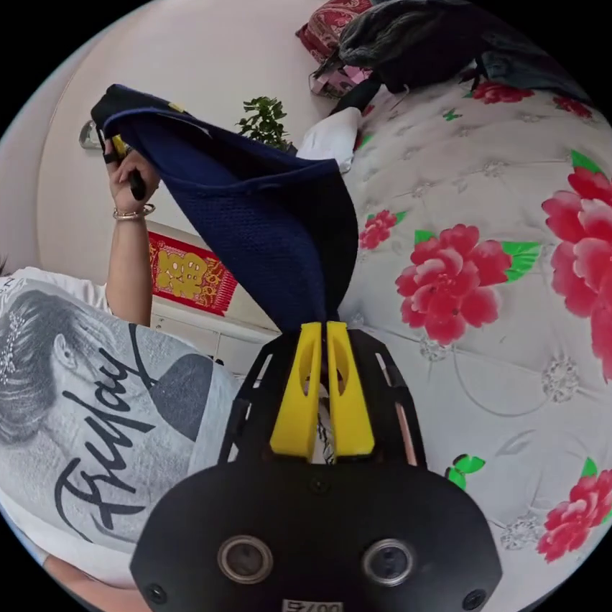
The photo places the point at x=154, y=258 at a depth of 64 inches.
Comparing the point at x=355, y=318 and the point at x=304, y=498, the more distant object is the point at x=355, y=318.
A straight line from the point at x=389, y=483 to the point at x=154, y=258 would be 88 inches long.
